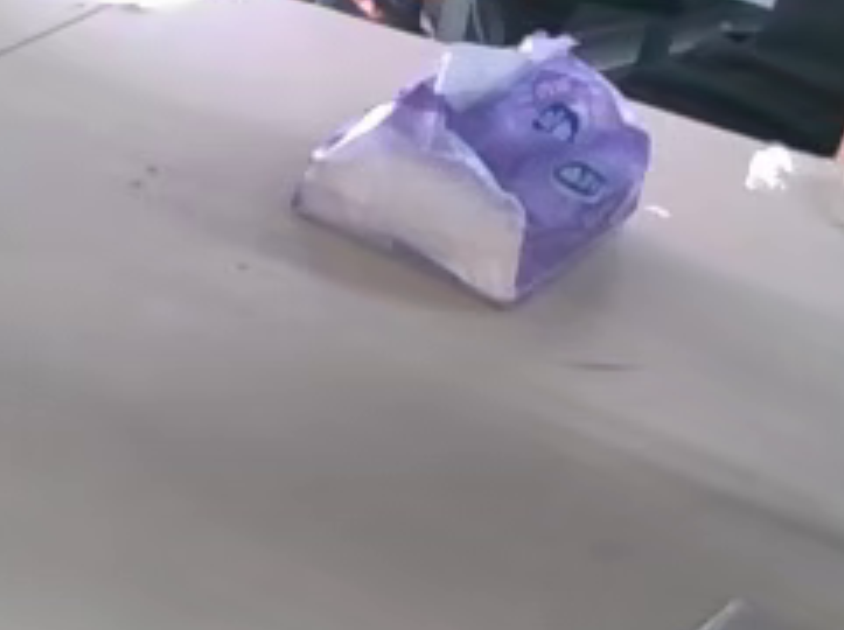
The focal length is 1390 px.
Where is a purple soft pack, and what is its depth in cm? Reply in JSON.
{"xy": [506, 162], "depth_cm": 45.7}
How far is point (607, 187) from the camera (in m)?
0.474
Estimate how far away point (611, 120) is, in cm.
47.9
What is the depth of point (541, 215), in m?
0.460
